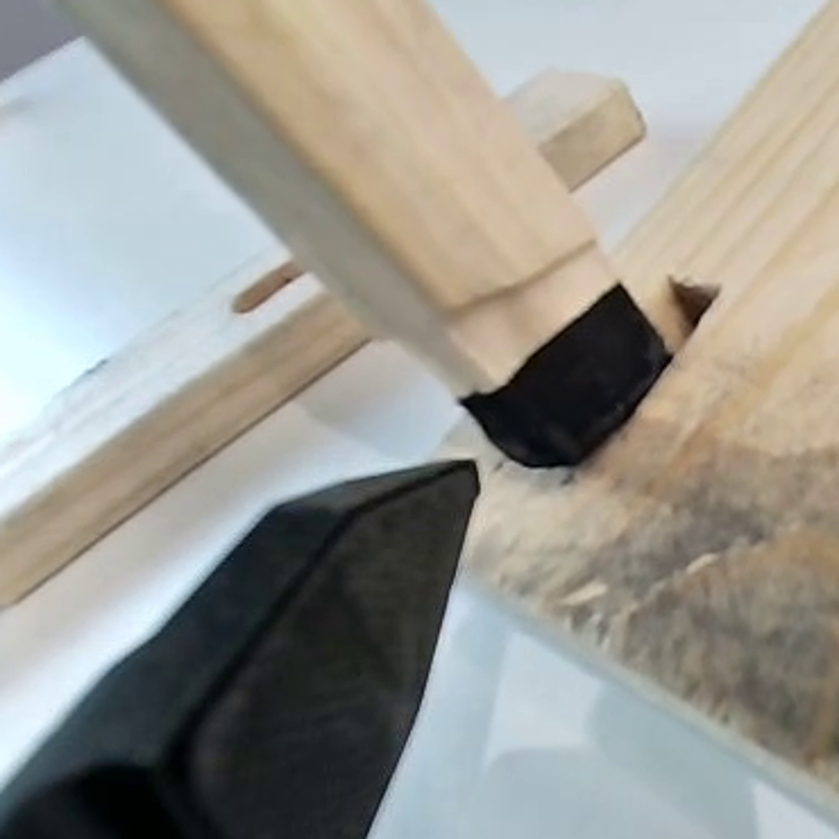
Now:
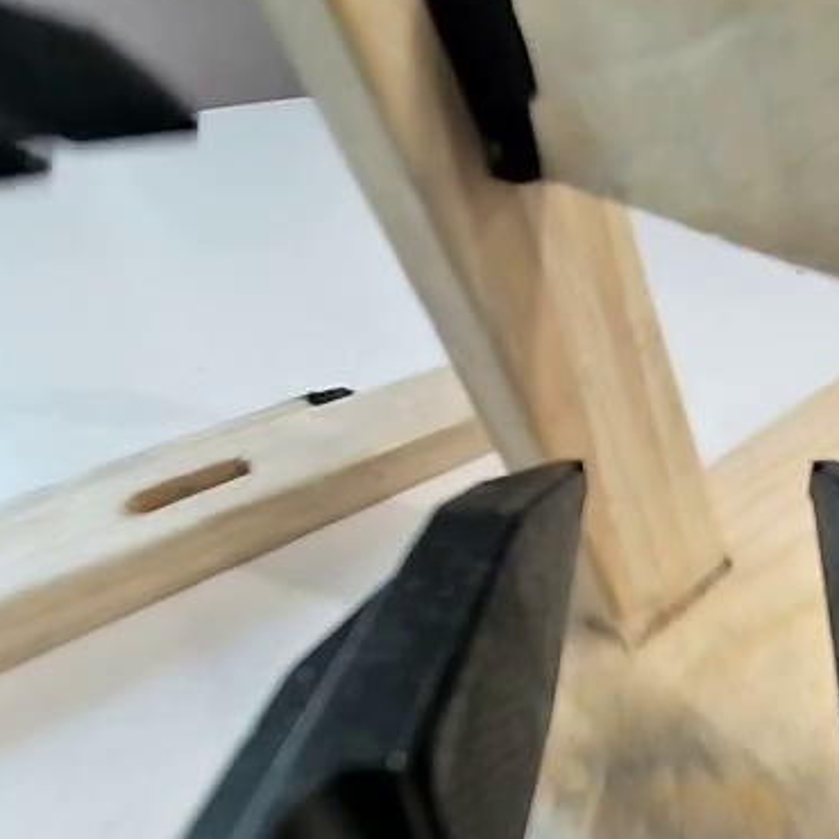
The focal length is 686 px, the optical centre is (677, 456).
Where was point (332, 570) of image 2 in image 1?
hidden
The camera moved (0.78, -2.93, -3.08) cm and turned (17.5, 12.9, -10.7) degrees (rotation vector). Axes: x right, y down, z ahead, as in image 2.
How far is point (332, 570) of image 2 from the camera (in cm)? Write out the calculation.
Same point in image 1: hidden, so can't triangulate
Depth by eye ≈ 19.8 cm
